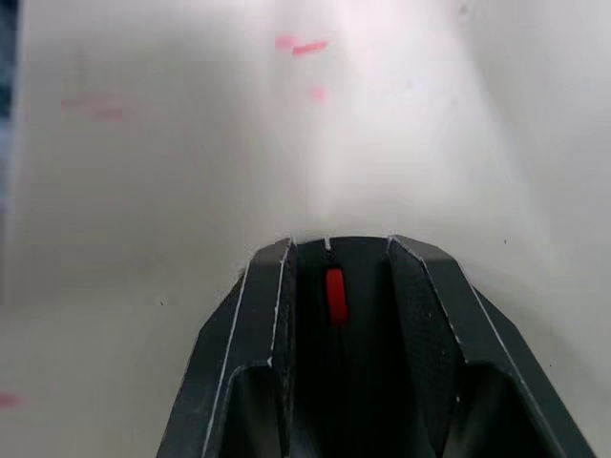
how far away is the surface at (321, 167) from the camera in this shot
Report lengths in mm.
138 mm

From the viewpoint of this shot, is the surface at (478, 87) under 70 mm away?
No

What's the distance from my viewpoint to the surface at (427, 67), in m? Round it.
0.15 m

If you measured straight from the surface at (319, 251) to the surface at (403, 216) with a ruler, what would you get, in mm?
40 mm

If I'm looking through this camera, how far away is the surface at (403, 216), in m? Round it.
0.13 m

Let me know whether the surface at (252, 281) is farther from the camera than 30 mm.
Yes

